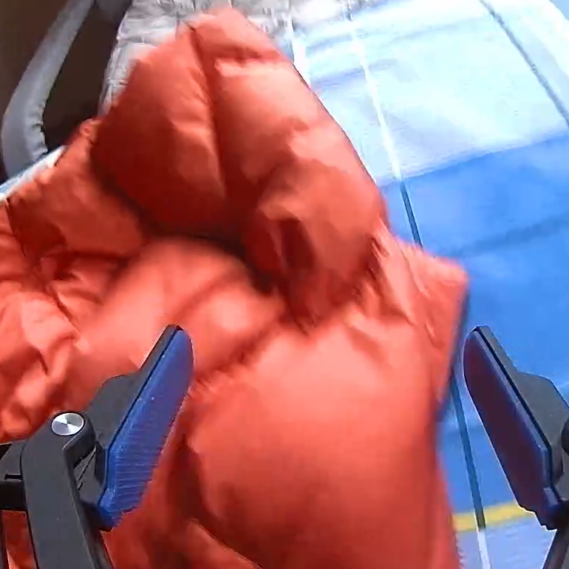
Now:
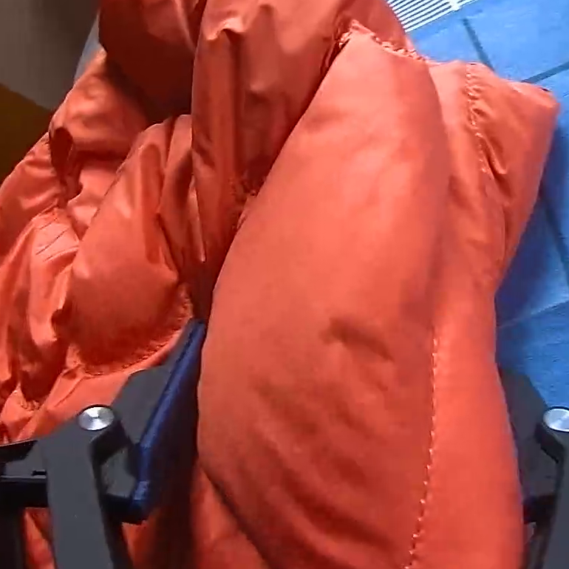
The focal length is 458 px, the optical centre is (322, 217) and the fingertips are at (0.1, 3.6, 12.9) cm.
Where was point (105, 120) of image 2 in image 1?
[99, 227]
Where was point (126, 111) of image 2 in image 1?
[121, 223]
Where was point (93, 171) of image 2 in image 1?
[86, 269]
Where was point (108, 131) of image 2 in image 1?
[103, 238]
